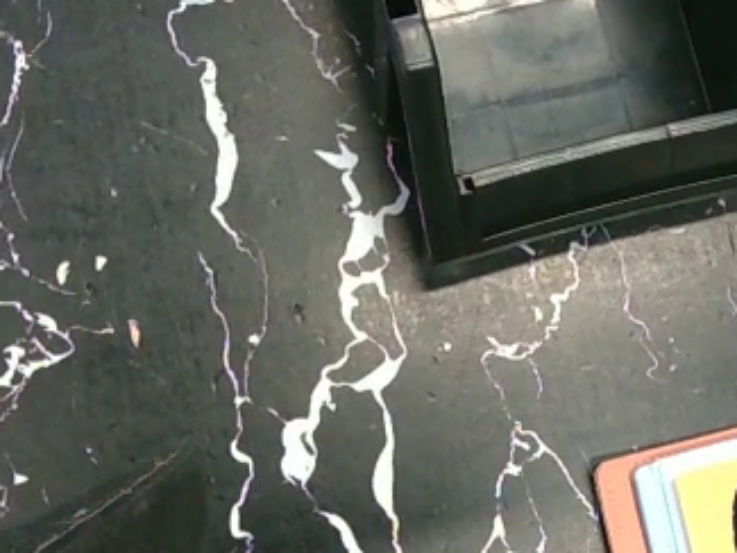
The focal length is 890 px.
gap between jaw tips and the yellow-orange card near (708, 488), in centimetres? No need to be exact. 16 centimetres in a straight line.
